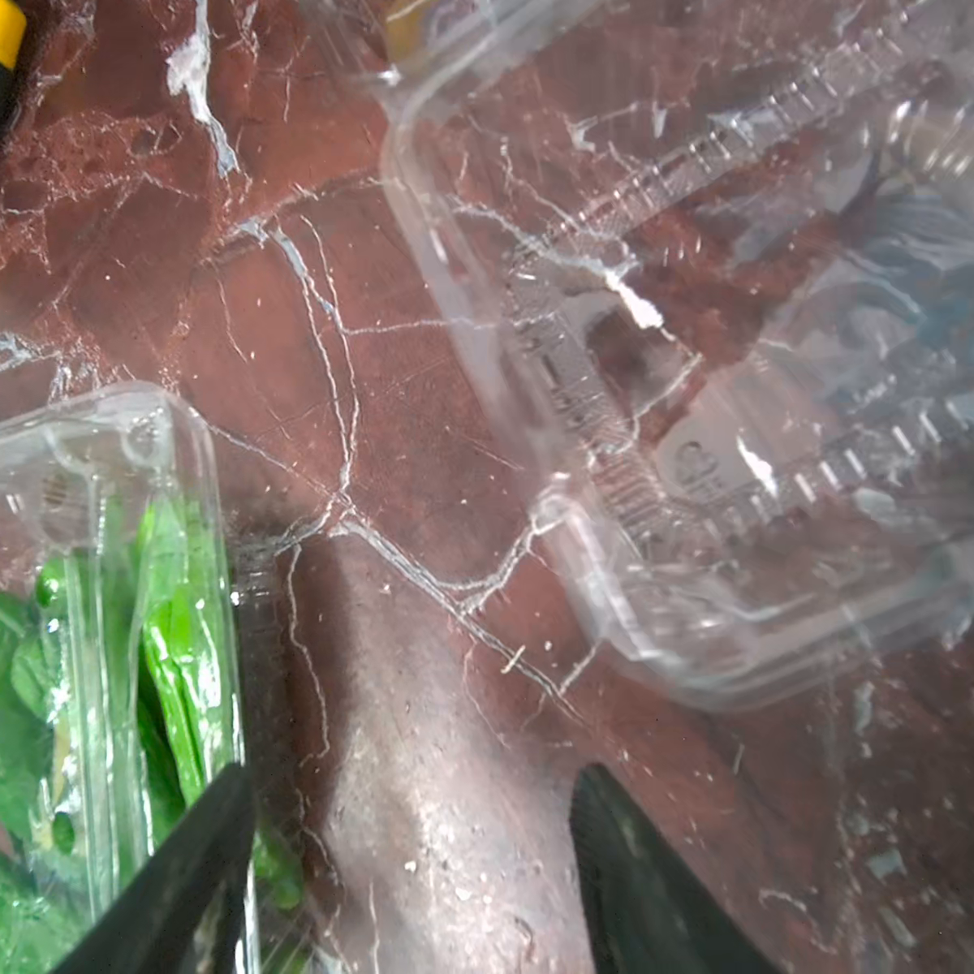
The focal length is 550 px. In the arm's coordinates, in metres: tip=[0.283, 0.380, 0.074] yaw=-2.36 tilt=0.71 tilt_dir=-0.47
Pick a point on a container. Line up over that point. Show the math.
Container: pixel (808, 252)
Where the gripper would land: (466, 719)
Error right in the image ≈ 0.094 m
Error up in the image ≈ 0.116 m
Image right, in the arm's axes = (cos(yaw), sin(yaw)) = (cos(-2.36), sin(-2.36)) = (-0.710, -0.704)
Image up, in the arm's axes = (-sin(yaw), cos(yaw)) = (0.704, -0.710)
Move = error right * image right + error up * image up = 0.094 * (-0.710, -0.704) + 0.116 * (0.704, -0.710) = (0.015, -0.149) m
New position = tip + move = (0.283, 0.380) + (0.015, -0.149) = (0.298, 0.231) m
Length of the move = sqrt(0.015^2 + (-0.149)^2) = 0.150 m
Lined up before moving (within 0.02 m)? 0.150 >= 0.02, so no
